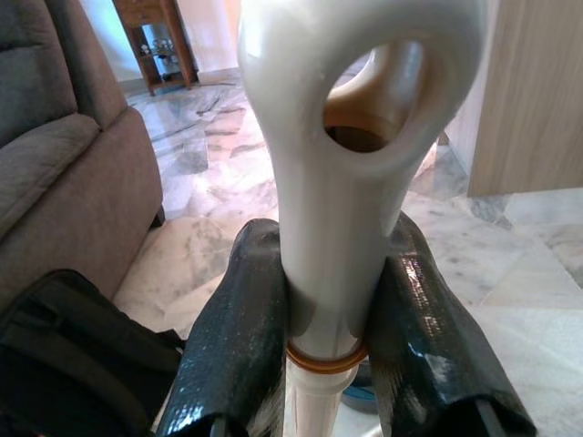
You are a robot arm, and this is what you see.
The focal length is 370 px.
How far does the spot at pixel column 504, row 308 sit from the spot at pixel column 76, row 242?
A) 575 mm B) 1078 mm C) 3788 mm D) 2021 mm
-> B)
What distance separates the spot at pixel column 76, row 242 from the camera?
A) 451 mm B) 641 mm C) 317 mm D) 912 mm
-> D)
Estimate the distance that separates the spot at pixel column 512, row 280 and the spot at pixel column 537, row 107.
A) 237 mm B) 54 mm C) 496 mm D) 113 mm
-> C)
